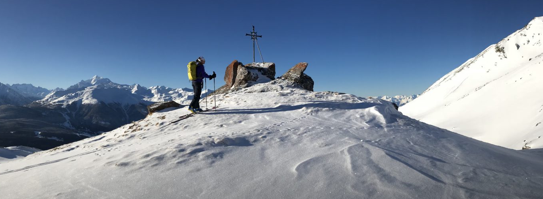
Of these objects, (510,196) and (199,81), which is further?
(199,81)

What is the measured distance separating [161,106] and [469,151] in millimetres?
11674

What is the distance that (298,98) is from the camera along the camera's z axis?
13.1 meters

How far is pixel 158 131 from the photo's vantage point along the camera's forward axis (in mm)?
9124

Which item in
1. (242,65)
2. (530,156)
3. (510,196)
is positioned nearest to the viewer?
(510,196)

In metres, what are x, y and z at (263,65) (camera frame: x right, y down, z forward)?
(-0.61, -2.52, 23.37)

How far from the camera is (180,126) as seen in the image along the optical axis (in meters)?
9.41

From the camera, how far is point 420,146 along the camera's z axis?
672 cm

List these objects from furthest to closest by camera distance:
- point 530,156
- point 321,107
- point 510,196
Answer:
1. point 321,107
2. point 530,156
3. point 510,196

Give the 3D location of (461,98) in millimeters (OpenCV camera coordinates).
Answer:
(45699, -11, 73687)

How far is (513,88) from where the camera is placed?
184 ft

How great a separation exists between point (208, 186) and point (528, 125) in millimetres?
43941

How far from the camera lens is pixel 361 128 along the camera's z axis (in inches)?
320

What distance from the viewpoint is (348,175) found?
4.76m

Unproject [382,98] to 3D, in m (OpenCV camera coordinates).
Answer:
(4.88, -0.02, 13.55)

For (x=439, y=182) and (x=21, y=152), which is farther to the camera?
(x=21, y=152)

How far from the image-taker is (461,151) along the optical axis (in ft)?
21.6

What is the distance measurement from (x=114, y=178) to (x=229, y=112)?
622 cm

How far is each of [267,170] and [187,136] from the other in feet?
10.4

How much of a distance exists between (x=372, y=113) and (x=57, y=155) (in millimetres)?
8911

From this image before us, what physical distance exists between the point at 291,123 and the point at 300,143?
1988 millimetres

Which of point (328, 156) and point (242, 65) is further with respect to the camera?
point (242, 65)

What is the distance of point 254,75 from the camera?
838 inches
